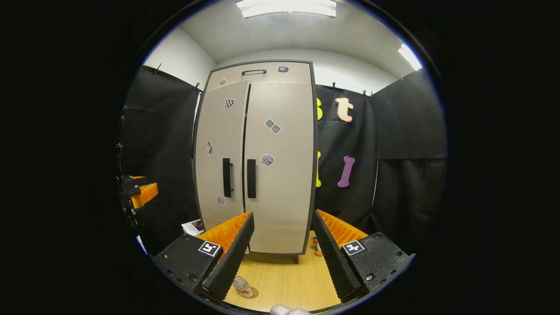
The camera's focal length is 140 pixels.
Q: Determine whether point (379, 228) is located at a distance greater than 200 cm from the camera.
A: No.
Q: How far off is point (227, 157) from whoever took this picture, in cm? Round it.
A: 48 cm.
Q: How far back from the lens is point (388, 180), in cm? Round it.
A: 90 cm.
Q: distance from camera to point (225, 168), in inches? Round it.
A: 19 in.
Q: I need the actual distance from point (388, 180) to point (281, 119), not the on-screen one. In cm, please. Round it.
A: 109 cm.
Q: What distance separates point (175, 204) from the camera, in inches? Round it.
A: 32 in.
